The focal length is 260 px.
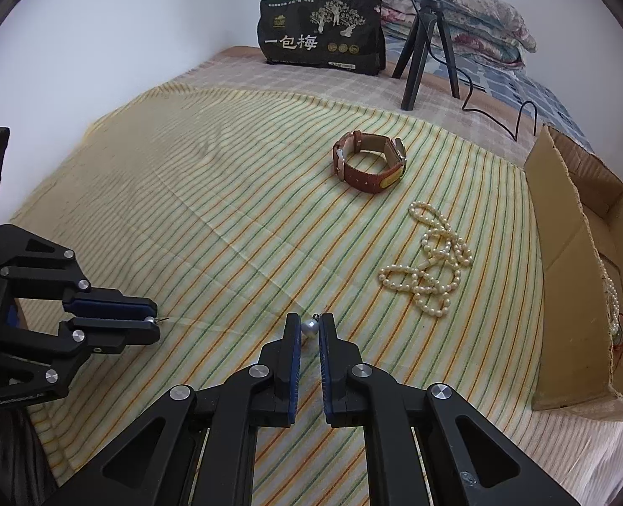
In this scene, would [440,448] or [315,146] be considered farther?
[315,146]

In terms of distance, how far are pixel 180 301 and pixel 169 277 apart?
20mm

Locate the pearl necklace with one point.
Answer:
(430, 265)

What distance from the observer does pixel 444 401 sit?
0.060m

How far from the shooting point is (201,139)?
0.773 feet

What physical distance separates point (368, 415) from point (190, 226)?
162 millimetres

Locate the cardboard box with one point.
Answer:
(574, 270)

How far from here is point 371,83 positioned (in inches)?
12.28

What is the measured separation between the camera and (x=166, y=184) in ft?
0.653

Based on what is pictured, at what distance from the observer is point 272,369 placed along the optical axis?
0.270 ft

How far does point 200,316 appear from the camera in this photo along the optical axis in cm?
13.2

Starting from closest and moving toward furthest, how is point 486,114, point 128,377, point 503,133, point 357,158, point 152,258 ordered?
point 128,377, point 152,258, point 357,158, point 503,133, point 486,114

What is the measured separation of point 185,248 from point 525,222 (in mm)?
265

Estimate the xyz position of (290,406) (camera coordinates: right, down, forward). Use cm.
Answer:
(-0.6, 4.7, 6.9)

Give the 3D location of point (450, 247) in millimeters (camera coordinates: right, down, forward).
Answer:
(91, -4, 150)

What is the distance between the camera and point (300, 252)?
15.3 centimetres

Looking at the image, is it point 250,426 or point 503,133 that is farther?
point 503,133

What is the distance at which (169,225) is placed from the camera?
17.2cm

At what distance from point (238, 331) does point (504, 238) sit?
0.191 meters

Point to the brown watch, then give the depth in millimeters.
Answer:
(371, 161), 200 millimeters
